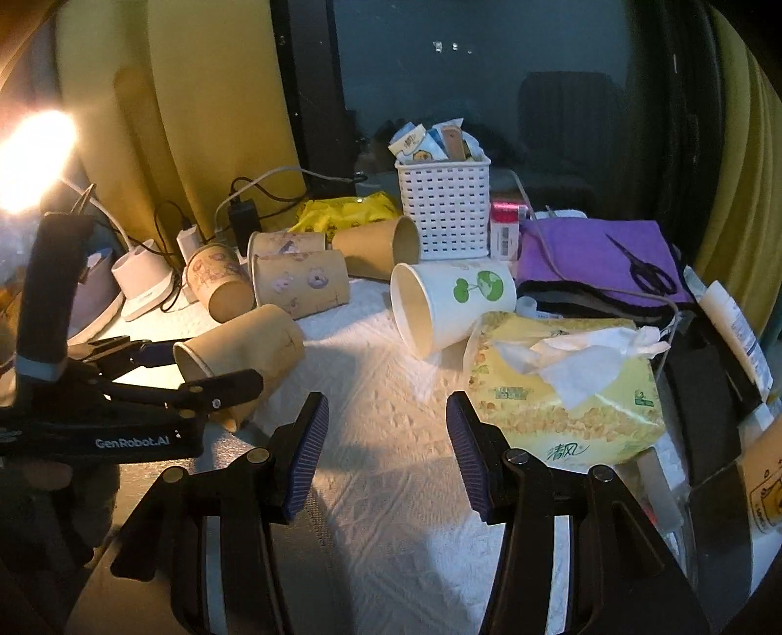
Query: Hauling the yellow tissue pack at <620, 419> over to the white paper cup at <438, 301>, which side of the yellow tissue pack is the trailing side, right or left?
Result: right
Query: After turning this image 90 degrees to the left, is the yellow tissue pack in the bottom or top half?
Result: top
